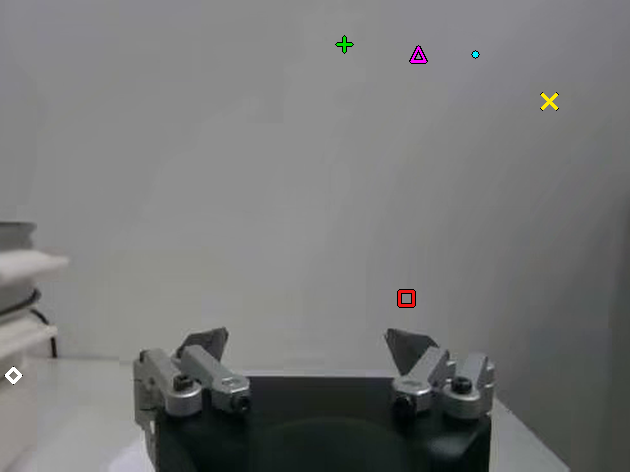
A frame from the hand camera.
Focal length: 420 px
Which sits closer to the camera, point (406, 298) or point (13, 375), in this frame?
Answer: point (13, 375)
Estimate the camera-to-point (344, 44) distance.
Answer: around 61.4 cm
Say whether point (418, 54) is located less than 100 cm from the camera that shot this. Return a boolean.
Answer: true
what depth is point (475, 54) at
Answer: around 61.9 cm
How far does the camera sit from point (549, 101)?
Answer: around 62.6 cm
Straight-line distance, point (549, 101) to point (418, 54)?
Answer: around 20.1 cm
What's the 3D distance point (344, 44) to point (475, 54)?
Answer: around 18.9 cm
